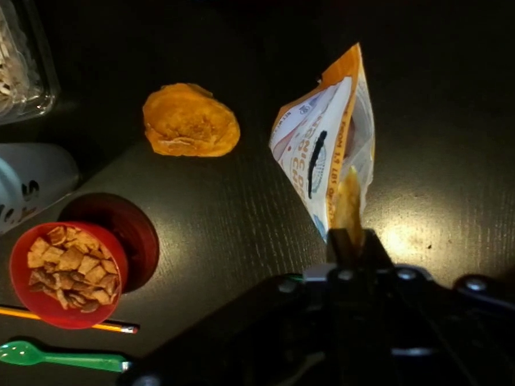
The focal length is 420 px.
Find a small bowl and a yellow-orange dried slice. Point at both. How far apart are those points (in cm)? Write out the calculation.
Small bowl: at (65, 318), depth ≈ 46.8 cm
Yellow-orange dried slice: at (191, 125), depth ≈ 42.9 cm
Gap in the image plane ≈ 25.3 cm
Depth gap = 46.8 - 42.9 = 3.9 cm
Straight-line distance = √(gap in the image plane² + depth gap²) = √(25.3² + 3.9²) = 25.6 cm
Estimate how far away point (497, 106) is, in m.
0.397
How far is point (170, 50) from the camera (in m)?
0.416
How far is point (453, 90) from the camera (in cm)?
39.7
